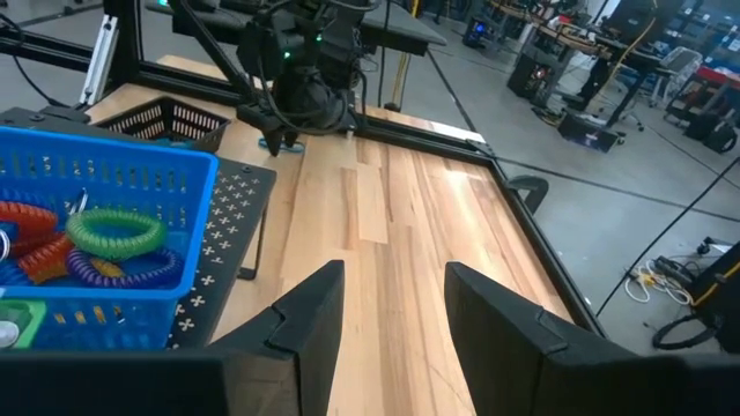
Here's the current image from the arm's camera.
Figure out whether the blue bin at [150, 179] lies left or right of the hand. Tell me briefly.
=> The blue bin at [150, 179]? left.
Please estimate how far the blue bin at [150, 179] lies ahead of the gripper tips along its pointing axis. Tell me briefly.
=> 125mm more.
